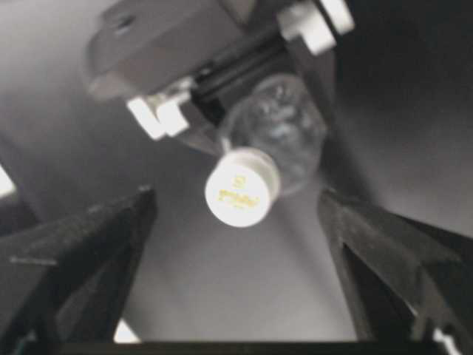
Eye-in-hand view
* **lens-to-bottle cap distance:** 8 in
